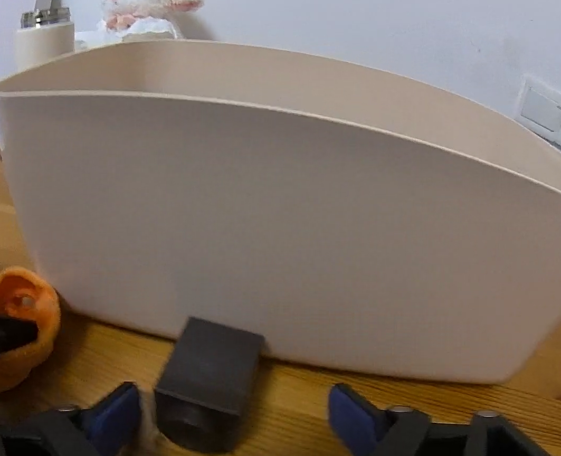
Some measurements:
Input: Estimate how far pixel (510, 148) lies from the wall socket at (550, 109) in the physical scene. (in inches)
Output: 16.0
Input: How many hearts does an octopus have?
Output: Three hearts
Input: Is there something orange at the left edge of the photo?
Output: Yes, there is an orange object at the left edge.
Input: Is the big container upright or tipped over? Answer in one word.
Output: Upright
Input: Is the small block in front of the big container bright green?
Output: No, it's black.
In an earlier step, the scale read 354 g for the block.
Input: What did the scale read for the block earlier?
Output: 354 g
